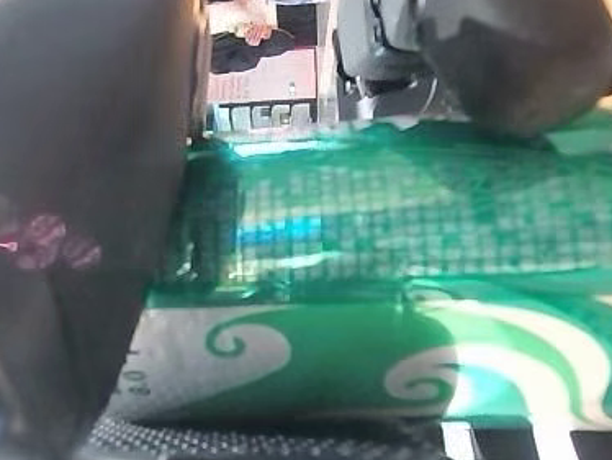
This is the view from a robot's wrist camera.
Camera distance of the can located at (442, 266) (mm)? 80
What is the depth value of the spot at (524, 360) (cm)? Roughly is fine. 9
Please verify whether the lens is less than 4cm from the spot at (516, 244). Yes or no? No.
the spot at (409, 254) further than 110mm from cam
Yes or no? No.
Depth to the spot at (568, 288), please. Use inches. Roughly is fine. 3
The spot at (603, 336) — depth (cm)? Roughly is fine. 9
